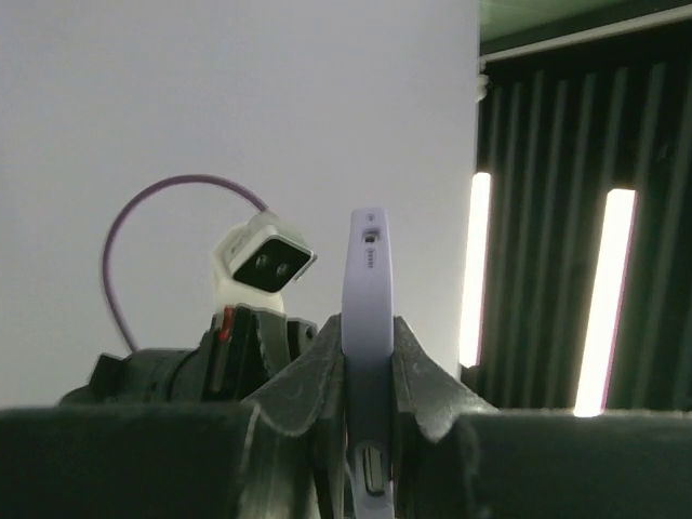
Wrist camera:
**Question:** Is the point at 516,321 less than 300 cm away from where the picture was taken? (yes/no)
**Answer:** yes

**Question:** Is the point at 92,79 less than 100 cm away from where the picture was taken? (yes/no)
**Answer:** yes

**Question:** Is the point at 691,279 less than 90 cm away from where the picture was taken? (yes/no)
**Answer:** no

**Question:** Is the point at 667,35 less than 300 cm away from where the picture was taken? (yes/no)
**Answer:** yes

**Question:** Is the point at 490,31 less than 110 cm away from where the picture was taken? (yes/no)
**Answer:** no

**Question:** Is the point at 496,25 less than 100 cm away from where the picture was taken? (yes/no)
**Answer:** no

